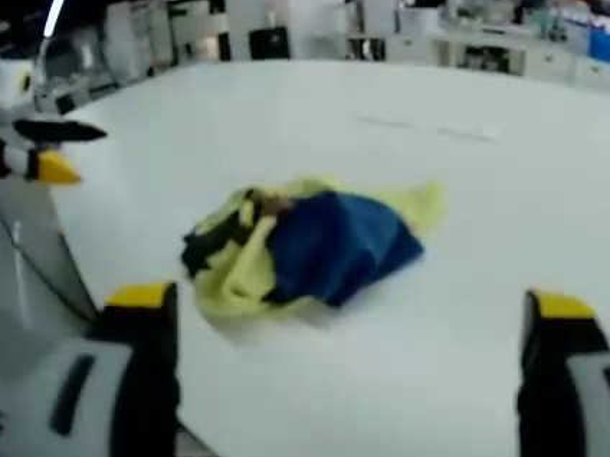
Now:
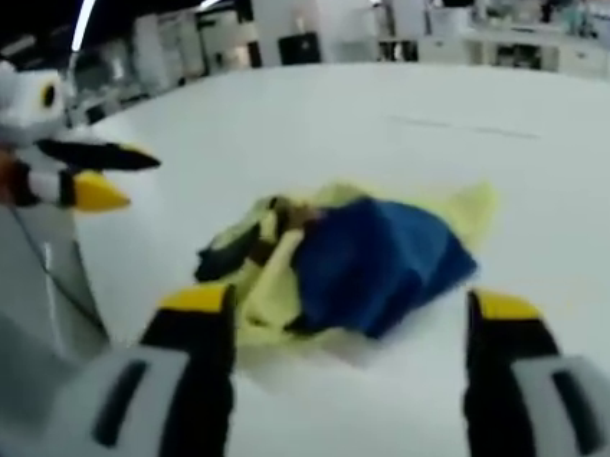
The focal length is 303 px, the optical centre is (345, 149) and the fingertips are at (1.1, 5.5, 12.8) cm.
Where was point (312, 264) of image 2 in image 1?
[284, 245]
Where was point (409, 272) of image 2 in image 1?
[364, 254]
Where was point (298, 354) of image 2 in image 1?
[273, 320]
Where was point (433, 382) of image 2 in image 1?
[386, 347]
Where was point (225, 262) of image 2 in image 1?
[207, 245]
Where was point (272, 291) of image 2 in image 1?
[252, 267]
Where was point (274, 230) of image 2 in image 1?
[251, 217]
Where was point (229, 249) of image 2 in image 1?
[209, 234]
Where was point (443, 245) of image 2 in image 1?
[394, 232]
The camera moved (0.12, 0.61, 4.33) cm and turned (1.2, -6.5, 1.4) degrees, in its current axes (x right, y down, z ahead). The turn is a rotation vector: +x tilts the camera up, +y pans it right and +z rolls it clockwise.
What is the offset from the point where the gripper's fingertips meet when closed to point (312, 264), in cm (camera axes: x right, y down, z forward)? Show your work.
Match in image 1: (284, 245)
Lens distortion: small
Corrected for the turn = (284, 245) rotated by (-1.2, 6.5, -1.4) degrees = (321, 251)
Parallax in y = 251 - 264 = -13 px
Pixels from centre = 251 - 149 = 102 px
Depth = (focal length * move down - pixels from centre * move ahead) / parallax = (303 * 0.61 - 102 * 4.33) / (-13) = (184.83 - 441.66) / (-13) = -256.83 / (-13) = 19.8 cm
Right of the camera: about -2.3 cm
Down from the camera: about 7.9 cm
Offset = (right, down, depth) - fingertips = (-2.3, 7.9, 19.8) - (1.1, 5.5, 12.8) = (-3.4, 2.4, 7.0) cm
Between the fingers? no
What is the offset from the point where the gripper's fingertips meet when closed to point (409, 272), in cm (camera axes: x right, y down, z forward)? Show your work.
Match in image 1: (364, 254)
Lens distortion: too large to triangulate
Depth by eye: about 18.8 cm
Right of the camera: about 4.3 cm
Down from the camera: about 8.2 cm
Offset = (right, down, depth) - fingertips = (4.3, 8.2, 18.8) - (1.1, 5.5, 12.8) = (3.2, 2.7, 6.0) cm
Between the fingers? no
